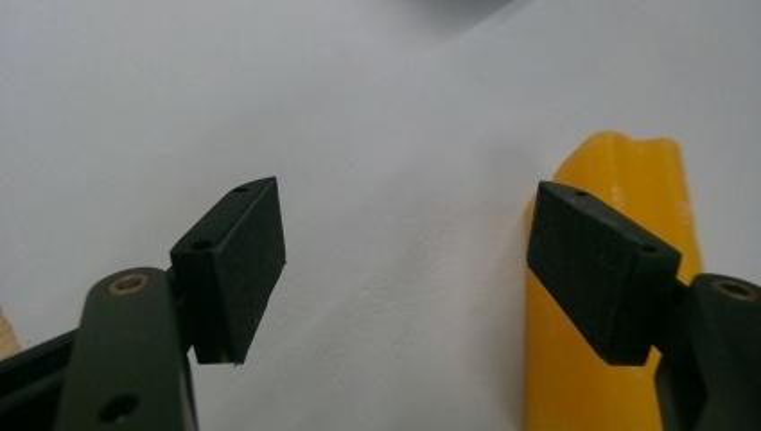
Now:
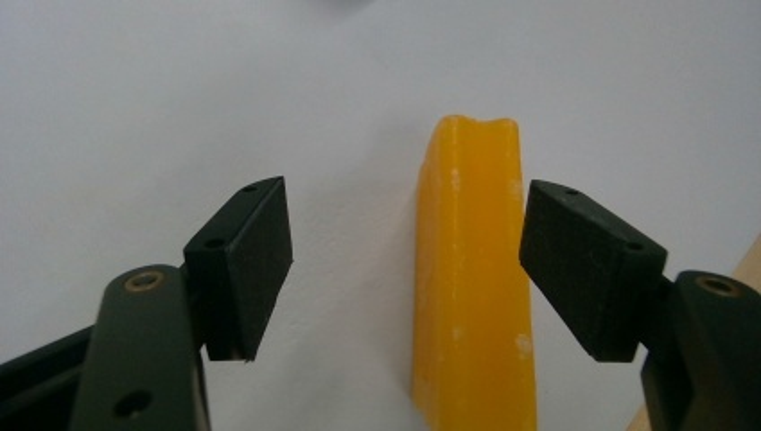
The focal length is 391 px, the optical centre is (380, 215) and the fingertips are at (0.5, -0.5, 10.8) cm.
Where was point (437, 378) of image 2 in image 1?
[603, 413]
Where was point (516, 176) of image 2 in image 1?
[682, 199]
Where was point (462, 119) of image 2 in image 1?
[616, 136]
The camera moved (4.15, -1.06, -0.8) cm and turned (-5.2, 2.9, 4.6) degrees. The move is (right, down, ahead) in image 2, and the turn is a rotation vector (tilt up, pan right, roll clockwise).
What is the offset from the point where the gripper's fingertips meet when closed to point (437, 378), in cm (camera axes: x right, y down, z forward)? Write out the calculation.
In image 1: (603, 413)
Lens distortion: small
Without the rotation = (603, 413) rotated by (5.2, -2.9, -4.6) degrees = (582, 349)
Parallax in x = 582 − 437 = 145 px
Pixels from centre = 582 − 380 = 202 px
Depth = (focal length × move right − pixels from centre × move ahead) ÷ parallax = (391 × 4.15 − 202 × (-0.8)) ÷ 145 = (1622.65 − (-161.6)) ÷ 145 = 1784.25 ÷ 145 = 12.3 cm
Right of the camera = (x − centre x) × depth ÷ focal length = (437 − 380) × 12.3 ÷ 391 = 1.8 cm
Down from the camera = (y − centre y) × depth ÷ focal length = (378 − 215) × 12.3 ÷ 391 = 5.1 cm
From the fingertips = (right, down, depth) − fingertips = (1.8, 5.1, 12.3) − (0.5, -0.5, 10.8) = (1.3, 5.6, 1.5) cm
Between the fingers? no
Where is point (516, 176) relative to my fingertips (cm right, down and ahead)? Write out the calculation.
In image 1: (682, 199)
Lens distortion: small
Without the rotation = (682, 199) rotated by (5.2, -2.9, -4.6) degrees = (651, 142)
Parallax in x = 651 − 516 = 135 px
Pixels from centre = 651 − 380 = 271 px
Depth = (focal length × move right − pixels from centre × move ahead) ÷ parallax = (391 × 4.15 − 271 × (-0.8)) ÷ 135 = (1622.65 − (-216.8)) ÷ 135 = 1839.45 ÷ 135 = 13.6 cm
Right of the camera = (x − centre x) × depth ÷ focal length = (516 − 380) × 13.6 ÷ 391 = 4.7 cm
Down from the camera = (y − centre y) × depth ÷ focal length = (176 − 215) × 13.6 ÷ 391 = -1.4 cm
From the fingertips = (right, down, depth) − fingertips = (4.7, -1.4, 13.6) − (0.5, -0.5, 10.8) = (4.2, -0.9, 2.8) cm
Between the fingers? no
